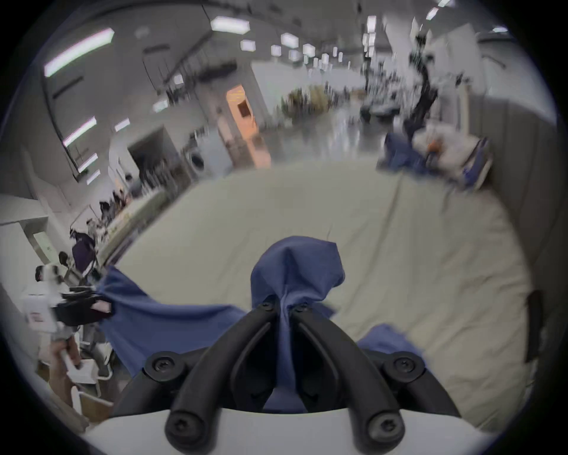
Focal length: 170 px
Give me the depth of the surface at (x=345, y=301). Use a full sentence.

Along the camera's viewing axis, the surface at (x=345, y=301) is 287 millimeters out.

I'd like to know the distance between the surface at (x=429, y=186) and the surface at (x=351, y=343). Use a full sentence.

The real-world distance between the surface at (x=429, y=186) and the surface at (x=351, y=343) is approximately 599 millimeters.

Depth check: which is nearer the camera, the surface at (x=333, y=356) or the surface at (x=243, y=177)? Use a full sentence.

Between the surface at (x=333, y=356) and the surface at (x=243, y=177), the one that comes first in depth is the surface at (x=333, y=356).

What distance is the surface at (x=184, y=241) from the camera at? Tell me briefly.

The surface at (x=184, y=241) sits 667 millimeters from the camera.

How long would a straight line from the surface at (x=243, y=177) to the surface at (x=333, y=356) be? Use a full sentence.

The distance of the surface at (x=243, y=177) from the surface at (x=333, y=356) is about 1061 millimeters.

